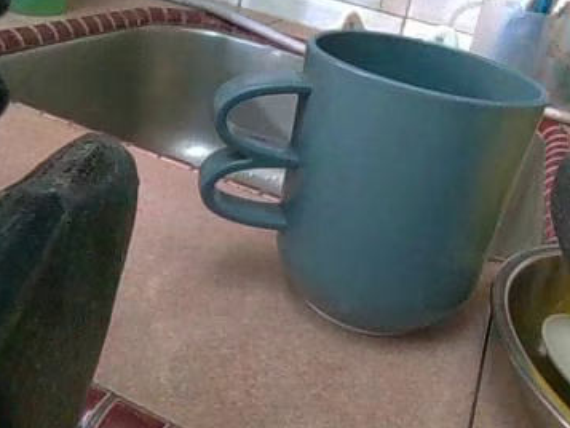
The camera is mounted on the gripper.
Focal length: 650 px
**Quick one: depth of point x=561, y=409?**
Approximately 0.184 m

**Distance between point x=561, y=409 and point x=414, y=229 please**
Approximately 0.065 m

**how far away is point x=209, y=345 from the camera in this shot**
Approximately 0.222 m

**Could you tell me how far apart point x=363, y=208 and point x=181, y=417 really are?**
Approximately 0.083 m

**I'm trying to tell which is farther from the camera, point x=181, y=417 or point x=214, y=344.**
Point x=214, y=344

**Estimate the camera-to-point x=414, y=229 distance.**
Approximately 0.209 m

